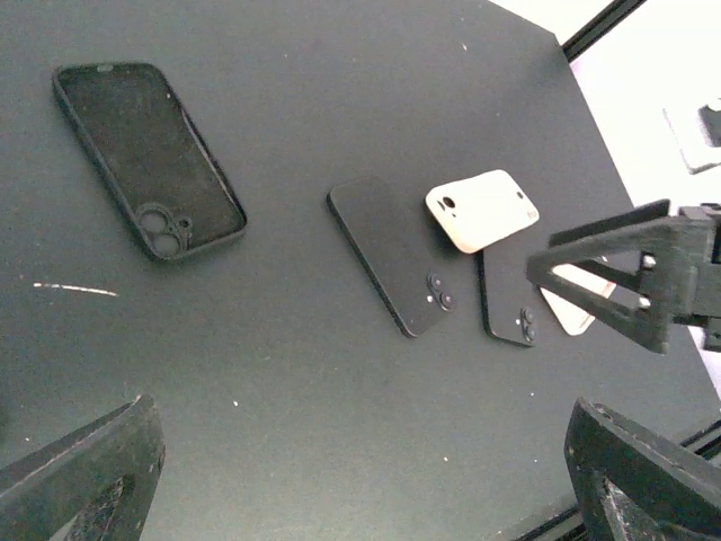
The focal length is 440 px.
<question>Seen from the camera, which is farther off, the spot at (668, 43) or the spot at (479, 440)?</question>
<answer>My answer is the spot at (668, 43).</answer>
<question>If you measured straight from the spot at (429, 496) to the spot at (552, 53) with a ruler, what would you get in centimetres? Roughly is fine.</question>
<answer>roughly 77 centimeters</answer>
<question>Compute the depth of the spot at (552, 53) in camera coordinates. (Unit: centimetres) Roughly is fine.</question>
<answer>77 centimeters, roughly.</answer>
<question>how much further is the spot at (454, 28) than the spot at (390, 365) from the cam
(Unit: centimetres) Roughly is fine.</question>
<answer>Approximately 26 centimeters.</answer>
